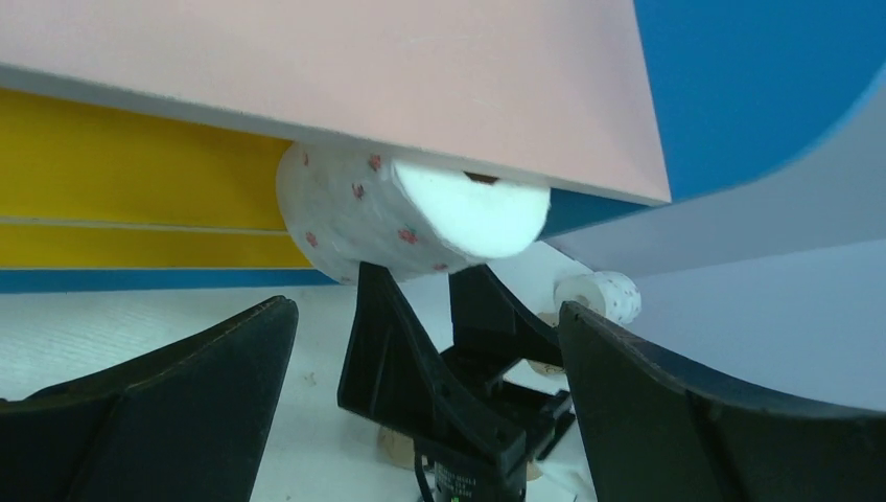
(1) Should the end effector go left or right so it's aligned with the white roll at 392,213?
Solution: Left.
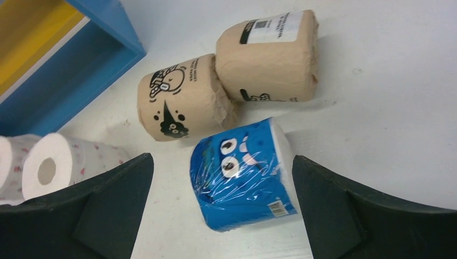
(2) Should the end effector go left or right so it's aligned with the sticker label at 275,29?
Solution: Right.
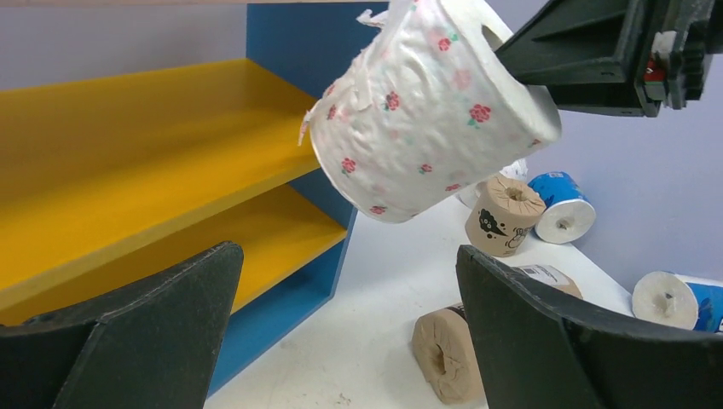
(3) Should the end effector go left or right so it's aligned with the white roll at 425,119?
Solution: Right.
